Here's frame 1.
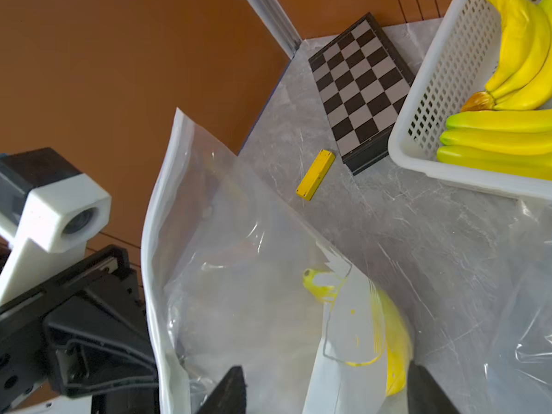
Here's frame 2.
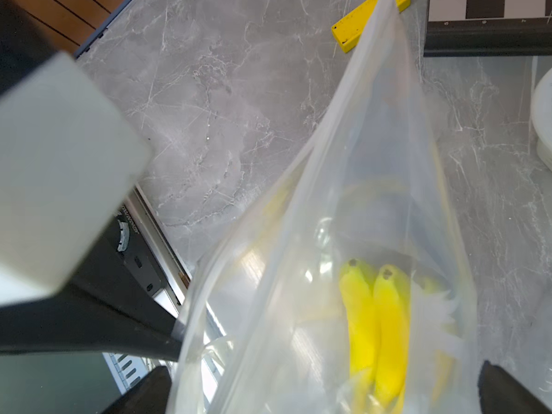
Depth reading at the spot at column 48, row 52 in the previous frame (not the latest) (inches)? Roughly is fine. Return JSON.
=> {"value_in": 23}
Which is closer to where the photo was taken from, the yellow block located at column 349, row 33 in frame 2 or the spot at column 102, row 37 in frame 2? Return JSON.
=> {"value": "yellow block located at column 349, row 33 in frame 2"}
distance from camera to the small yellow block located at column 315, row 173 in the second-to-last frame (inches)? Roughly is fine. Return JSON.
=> {"value_in": 22}
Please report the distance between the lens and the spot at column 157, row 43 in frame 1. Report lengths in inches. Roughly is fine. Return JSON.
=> {"value_in": 27}
